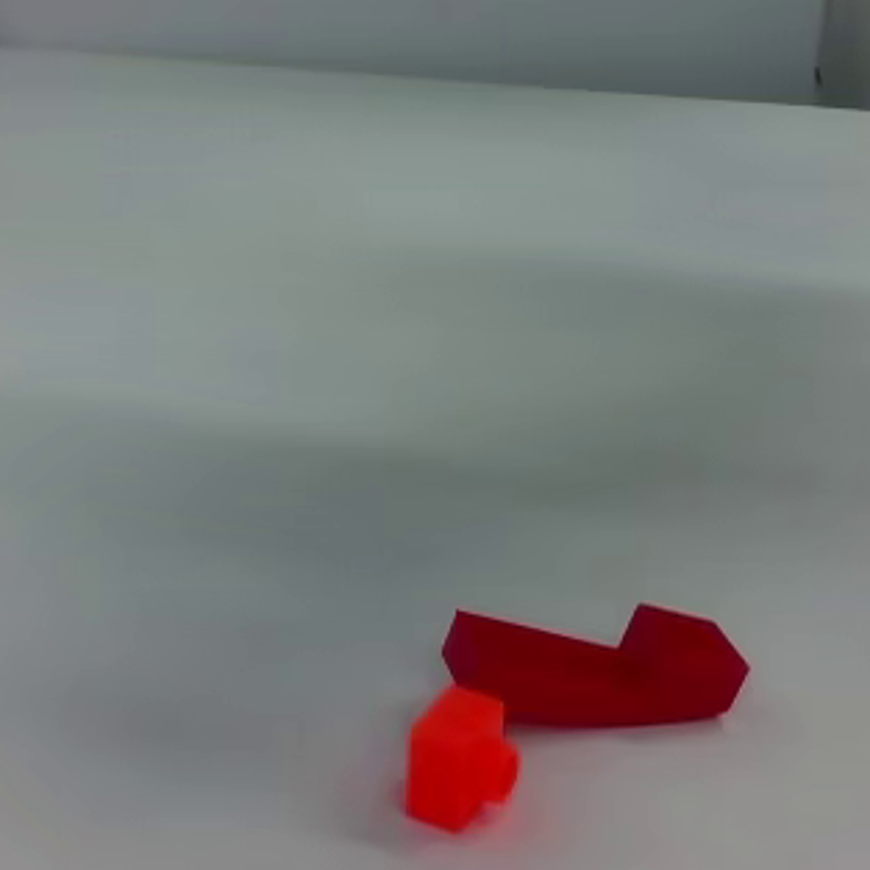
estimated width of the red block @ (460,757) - 0.017 m
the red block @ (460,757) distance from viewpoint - 0.258 m
